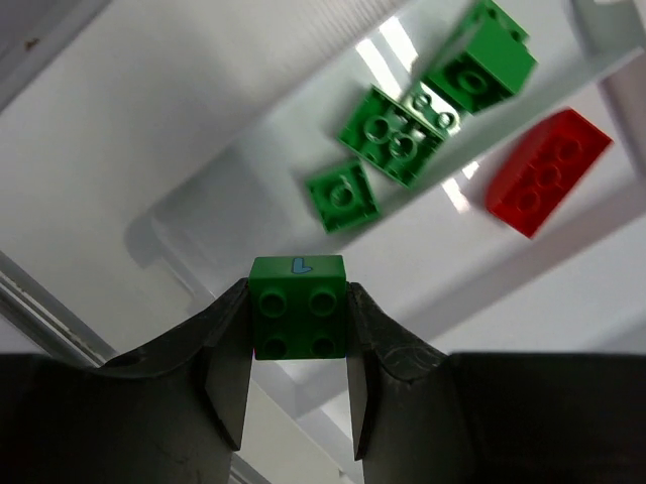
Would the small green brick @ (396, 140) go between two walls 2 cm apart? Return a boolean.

false

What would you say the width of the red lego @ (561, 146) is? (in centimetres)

roughly 3.6 cm

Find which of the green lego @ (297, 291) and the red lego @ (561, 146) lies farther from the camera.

the red lego

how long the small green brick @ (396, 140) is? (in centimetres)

roughly 4.5 cm

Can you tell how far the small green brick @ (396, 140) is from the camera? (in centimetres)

roughly 20.3 cm

